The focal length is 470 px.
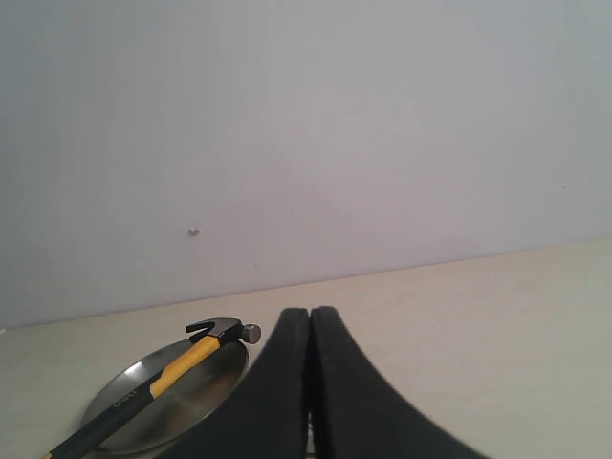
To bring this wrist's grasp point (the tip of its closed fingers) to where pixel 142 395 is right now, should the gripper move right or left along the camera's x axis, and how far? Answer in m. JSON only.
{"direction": "left", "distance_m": 0.173}

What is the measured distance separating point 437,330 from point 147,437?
1.107 feet

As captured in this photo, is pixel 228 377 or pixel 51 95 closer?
pixel 228 377

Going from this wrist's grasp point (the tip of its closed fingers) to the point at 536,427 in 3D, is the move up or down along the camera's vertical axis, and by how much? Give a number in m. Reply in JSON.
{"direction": "down", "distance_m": 0.139}

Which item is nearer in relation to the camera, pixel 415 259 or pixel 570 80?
pixel 570 80

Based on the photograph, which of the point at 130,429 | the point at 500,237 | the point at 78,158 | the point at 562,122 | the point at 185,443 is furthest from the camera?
the point at 78,158

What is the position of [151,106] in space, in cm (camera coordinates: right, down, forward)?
(-22.6, -15.4, 69.9)

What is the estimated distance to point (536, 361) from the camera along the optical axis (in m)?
0.45

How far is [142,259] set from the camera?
2.703ft

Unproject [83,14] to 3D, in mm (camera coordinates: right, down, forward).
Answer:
(-309, -274, 666)

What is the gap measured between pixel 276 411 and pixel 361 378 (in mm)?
18

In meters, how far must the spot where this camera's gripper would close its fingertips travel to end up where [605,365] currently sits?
0.41

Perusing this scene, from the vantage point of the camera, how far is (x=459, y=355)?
1.609 feet

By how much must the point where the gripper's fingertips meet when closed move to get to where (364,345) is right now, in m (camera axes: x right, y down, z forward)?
(0.069, 0.125, 0.435)

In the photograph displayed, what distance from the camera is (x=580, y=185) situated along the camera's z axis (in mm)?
616

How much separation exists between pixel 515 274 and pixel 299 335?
1.911ft

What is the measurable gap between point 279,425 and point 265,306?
0.68 m

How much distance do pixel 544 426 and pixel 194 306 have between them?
0.58m

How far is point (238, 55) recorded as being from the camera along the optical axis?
0.64m

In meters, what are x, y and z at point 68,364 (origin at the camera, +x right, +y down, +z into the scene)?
(-0.372, 0.243, 0.750)

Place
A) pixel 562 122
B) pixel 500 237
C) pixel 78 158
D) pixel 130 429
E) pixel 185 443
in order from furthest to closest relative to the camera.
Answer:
pixel 78 158 → pixel 500 237 → pixel 562 122 → pixel 130 429 → pixel 185 443

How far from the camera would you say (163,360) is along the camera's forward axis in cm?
64.4

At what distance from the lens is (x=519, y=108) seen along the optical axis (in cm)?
59.5

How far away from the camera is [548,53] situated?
565 millimetres

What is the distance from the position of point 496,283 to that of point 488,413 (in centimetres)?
23.1

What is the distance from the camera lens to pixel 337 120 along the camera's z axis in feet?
2.13
